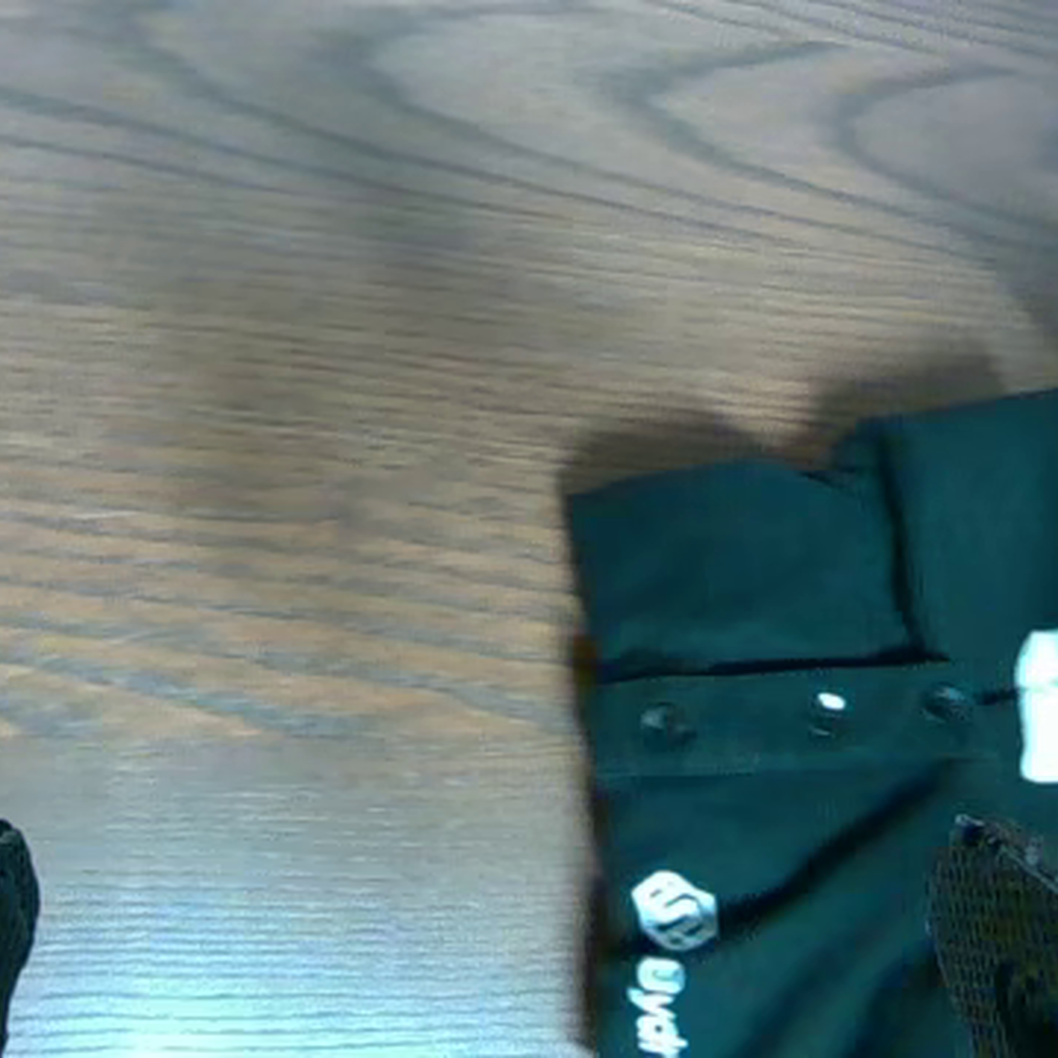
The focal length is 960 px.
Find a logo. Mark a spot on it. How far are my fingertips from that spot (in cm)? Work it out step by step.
Where the fingertips would meet: pixel (477, 868), depth ≈ 9.5 cm
Logo: pixel (677, 924), depth ≈ 27.1 cm
Forward = object depth − fingertip depth = 27.1 − 9.5 = 17.6 cm
Right of the fingertips ≈ 5.5 cm
Down from the fingertips ≈ 7.8 cm
Total distance = √(forward² + right² + down²) = √(17.6² + 5.5² + 7.8²) = 20.0 cm
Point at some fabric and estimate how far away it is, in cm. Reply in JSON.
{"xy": [815, 603], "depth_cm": 29.0}
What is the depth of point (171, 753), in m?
0.295
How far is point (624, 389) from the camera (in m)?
0.352
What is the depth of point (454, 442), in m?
0.335
